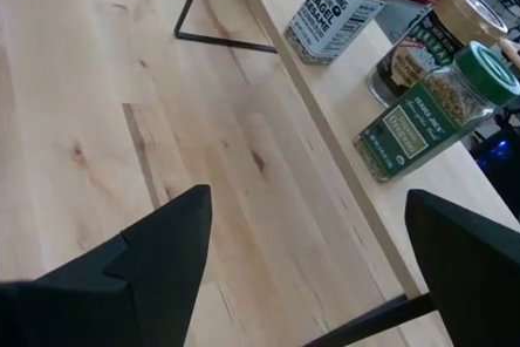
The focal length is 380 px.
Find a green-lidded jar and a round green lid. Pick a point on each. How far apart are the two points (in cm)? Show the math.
Green-lidded jar: pixel (455, 96), depth ≈ 23.6 cm
Round green lid: pixel (491, 77), depth ≈ 22.2 cm
Difference across the image ≈ 1.8 cm
Depth difference = 23.6 - 22.2 = 1.4 cm
Straight-line distance = sqrt(difference across the image^2 + depth difference^2) = sqrt(1.8^2 + 1.4^2) = 2.3 cm
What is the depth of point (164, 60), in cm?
45.8
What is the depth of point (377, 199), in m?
0.272
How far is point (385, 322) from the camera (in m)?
0.257
